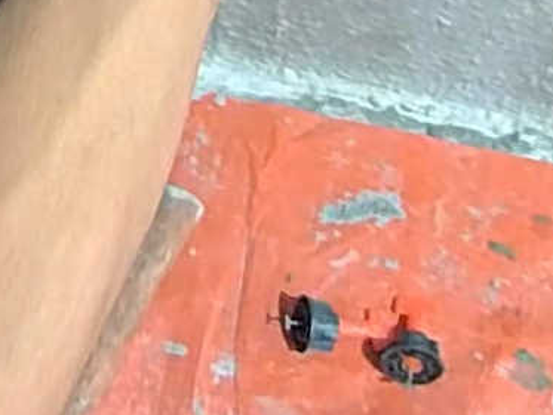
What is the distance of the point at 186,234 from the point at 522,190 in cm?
21.7

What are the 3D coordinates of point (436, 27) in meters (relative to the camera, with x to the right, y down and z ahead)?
(0.095, -0.108, 0.579)

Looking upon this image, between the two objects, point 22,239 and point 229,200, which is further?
point 229,200

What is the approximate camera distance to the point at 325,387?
0.563m

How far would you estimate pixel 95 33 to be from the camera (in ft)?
0.797

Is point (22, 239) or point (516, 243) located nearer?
point (22, 239)

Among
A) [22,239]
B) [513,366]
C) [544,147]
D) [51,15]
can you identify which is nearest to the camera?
[22,239]

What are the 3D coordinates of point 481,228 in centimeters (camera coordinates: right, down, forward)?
(12.8, 1.3, 61.3)

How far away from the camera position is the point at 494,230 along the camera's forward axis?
61.3 cm

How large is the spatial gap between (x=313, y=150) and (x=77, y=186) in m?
0.411

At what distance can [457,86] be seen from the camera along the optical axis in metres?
0.621

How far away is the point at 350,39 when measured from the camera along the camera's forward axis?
605mm

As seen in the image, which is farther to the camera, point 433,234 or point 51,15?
point 433,234

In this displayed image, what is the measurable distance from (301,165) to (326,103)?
0.051m

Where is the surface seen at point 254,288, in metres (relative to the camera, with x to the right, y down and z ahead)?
(-0.014, 0.050, 0.589)

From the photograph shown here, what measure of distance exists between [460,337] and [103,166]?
38.4cm

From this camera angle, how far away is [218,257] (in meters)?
0.597

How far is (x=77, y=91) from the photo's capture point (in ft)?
0.779

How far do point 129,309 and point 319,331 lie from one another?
0.363ft

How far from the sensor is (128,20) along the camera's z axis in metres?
0.244

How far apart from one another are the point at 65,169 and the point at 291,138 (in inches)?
16.26

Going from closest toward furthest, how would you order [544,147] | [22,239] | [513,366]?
[22,239], [513,366], [544,147]

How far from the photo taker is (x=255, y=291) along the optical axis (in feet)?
1.933
